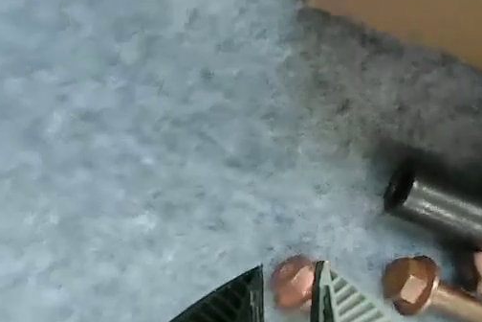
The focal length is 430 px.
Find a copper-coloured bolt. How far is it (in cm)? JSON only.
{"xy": [292, 279], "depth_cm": 12.3}
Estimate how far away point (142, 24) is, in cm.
11.6
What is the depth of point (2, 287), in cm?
13.4
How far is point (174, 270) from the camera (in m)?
0.136
